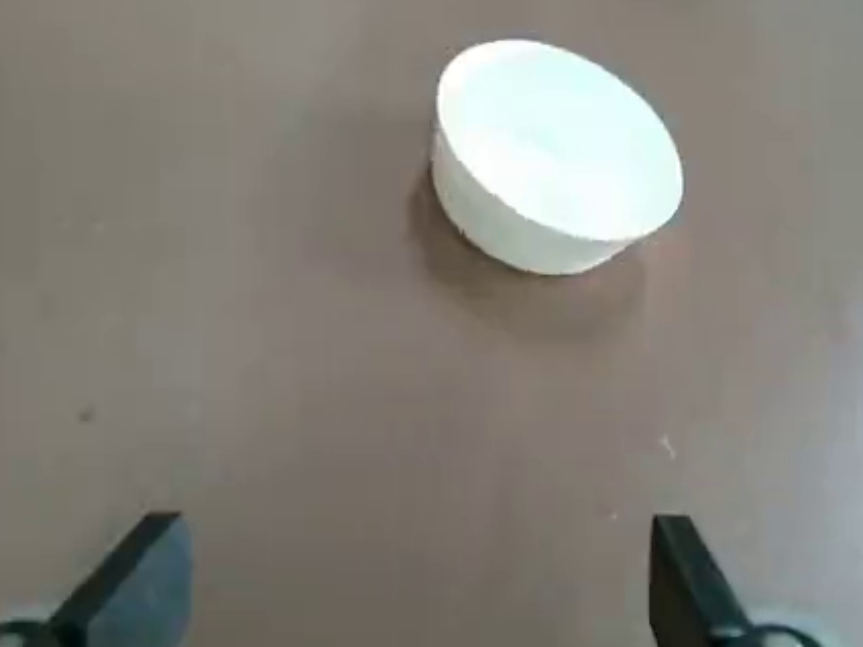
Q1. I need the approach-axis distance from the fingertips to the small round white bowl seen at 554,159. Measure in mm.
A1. 254 mm

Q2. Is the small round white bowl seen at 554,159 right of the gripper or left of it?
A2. right

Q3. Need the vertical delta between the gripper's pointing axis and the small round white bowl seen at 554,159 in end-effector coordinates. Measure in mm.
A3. 75 mm up

